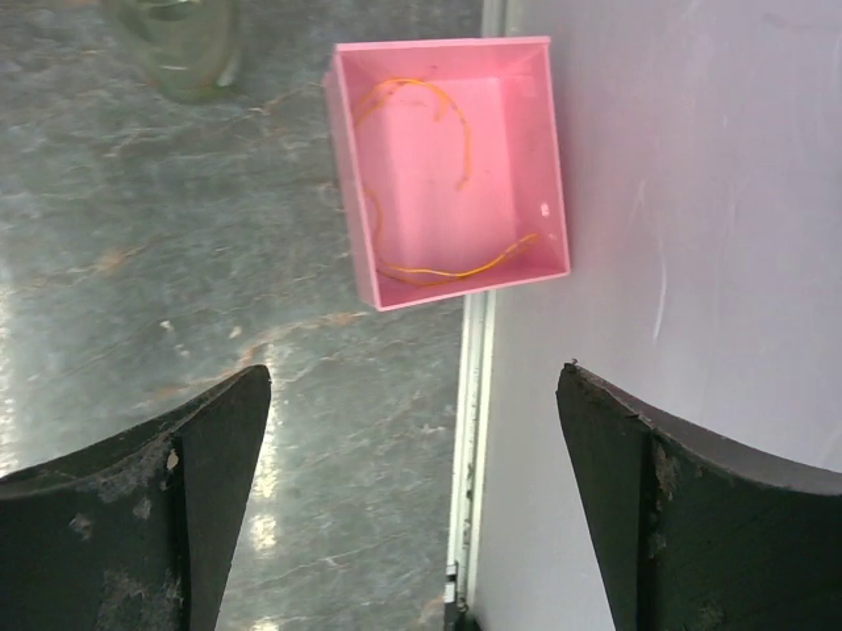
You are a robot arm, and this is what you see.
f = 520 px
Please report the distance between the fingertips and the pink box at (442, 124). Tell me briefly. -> Measured at the fingertips, my distance to the pink box at (442, 124) is 31.2 cm.
